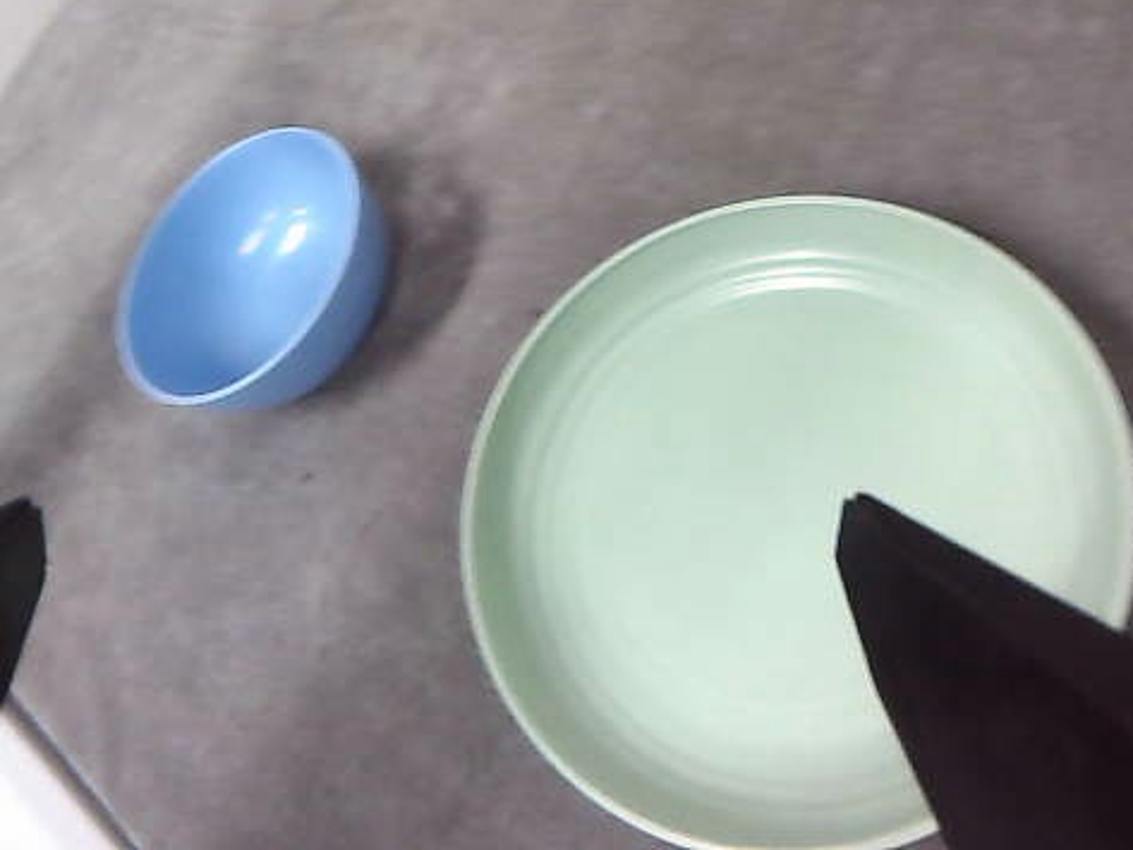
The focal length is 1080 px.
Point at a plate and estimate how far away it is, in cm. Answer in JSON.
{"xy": [801, 511], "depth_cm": 33.1}
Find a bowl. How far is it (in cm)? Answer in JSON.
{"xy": [250, 271], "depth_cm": 52.7}
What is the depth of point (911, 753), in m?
0.108
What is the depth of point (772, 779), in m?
0.305
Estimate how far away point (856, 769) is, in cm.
29.4
